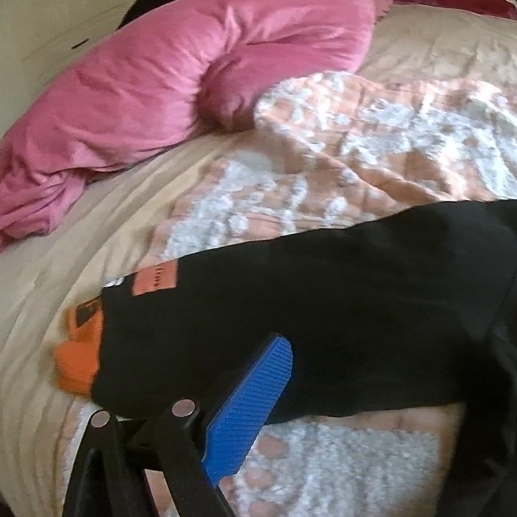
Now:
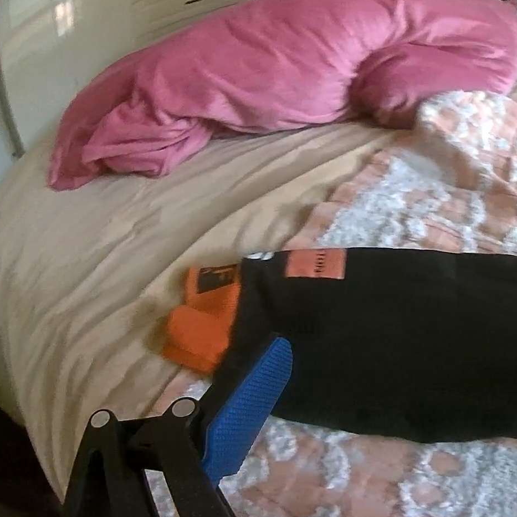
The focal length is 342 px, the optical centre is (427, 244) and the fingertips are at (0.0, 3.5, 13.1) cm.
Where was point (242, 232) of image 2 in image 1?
[106, 265]
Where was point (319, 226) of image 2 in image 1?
[160, 244]
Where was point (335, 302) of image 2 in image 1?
[172, 310]
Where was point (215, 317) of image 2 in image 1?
[88, 345]
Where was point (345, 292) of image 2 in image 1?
[179, 299]
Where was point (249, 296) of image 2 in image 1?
[109, 321]
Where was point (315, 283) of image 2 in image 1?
[155, 296]
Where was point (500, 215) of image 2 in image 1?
[321, 191]
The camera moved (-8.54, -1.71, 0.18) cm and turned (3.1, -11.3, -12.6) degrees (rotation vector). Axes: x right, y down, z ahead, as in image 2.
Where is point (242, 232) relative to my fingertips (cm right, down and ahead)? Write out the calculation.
Same point in image 1: (106, 265)
Lens distortion: too large to triangulate
Depth by eye: about 24.7 cm
Right of the camera: about -14.9 cm
Down from the camera: about -0.9 cm
Offset = (right, down, depth) - fingertips = (-14.9, -0.9, 24.7) - (0.0, 3.5, 13.1) = (-14.9, -4.4, 11.6) cm
Is that point where the fingertips would close? no
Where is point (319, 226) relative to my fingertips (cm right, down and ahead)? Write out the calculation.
Same point in image 1: (160, 244)
Lens distortion: too large to triangulate
Depth by eye: about 25.9 cm
Right of the camera: about -8.5 cm
Down from the camera: about -1.4 cm
Offset = (right, down, depth) - fingertips = (-8.5, -1.4, 25.9) - (0.0, 3.5, 13.1) = (-8.5, -4.9, 12.8) cm
Is that point where the fingertips would close? no
